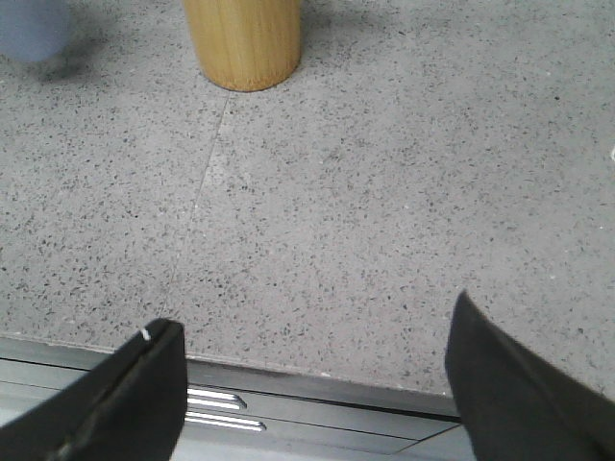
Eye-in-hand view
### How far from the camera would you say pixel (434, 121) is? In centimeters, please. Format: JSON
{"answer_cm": 33.6}

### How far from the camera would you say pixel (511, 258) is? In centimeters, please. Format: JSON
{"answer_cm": 28.3}

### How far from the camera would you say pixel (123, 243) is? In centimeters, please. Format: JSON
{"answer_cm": 29.4}

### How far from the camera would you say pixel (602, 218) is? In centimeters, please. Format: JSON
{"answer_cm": 29.5}

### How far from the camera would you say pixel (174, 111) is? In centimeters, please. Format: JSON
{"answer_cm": 34.5}

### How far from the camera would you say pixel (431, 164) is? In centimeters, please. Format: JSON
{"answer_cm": 31.8}

